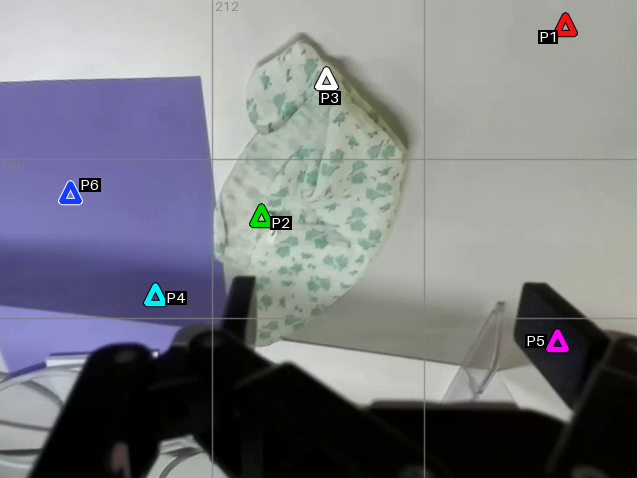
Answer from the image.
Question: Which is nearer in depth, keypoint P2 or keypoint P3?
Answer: keypoint P3

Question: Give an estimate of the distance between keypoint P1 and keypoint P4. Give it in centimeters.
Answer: about 48.0 centimetres

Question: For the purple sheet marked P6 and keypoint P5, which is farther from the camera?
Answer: the purple sheet marked P6

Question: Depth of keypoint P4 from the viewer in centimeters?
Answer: about 52.6 centimetres

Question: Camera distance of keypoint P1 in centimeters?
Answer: about 45.1 centimetres

